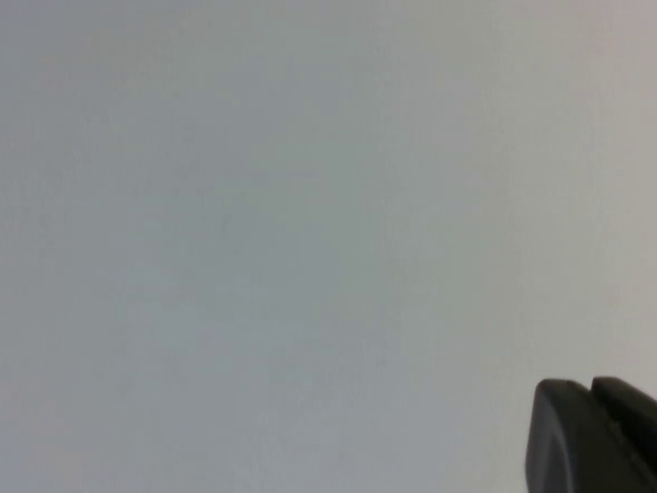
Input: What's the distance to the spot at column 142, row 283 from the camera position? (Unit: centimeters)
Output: 49.9 centimeters
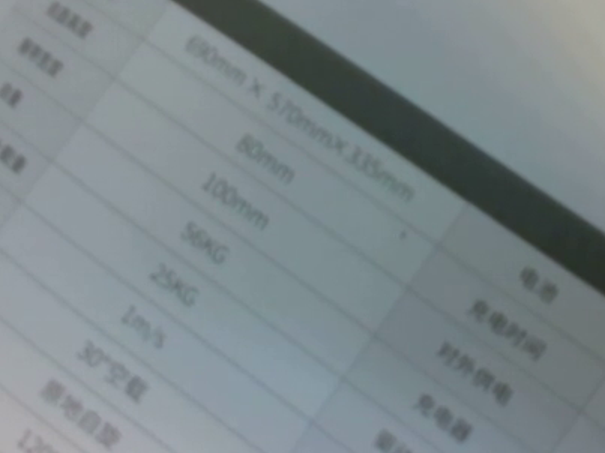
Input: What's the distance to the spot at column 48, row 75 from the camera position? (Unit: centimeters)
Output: 15.3 centimeters
